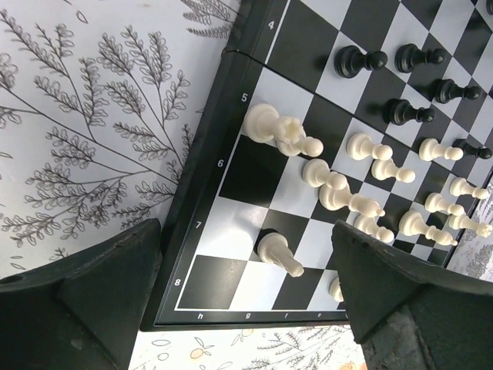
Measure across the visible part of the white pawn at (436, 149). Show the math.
True size ≈ 3.0 cm
Endpoints: (419, 149), (461, 149)
Size in pixels = 461 − 419 = 42 px
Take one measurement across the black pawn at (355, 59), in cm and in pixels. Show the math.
True size ≈ 2.5 cm
Endpoints: (334, 66), (382, 51)
Size in pixels = √((382 − 334)² + (66 − 51)²) = 50 px
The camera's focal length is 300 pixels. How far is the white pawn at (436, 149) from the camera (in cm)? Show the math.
Depth = focal length × true size / size in pixels = 300 × 3.0 / 42 = 21.4 cm
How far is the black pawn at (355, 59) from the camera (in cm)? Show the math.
Depth = focal length × true size / size in pixels = 300 × 2.5 / 50 = 15.0 cm
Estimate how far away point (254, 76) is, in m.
0.136
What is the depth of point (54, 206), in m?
0.128
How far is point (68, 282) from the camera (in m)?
0.074
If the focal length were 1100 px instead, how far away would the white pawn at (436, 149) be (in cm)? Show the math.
Depth = focal length × true size / size in pixels = 1100 × 3.0 / 42 = 78.6 cm
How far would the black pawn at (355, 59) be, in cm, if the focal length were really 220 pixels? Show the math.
Depth = focal length × true size / size in pixels = 220 × 2.5 / 50 = 11.0 cm
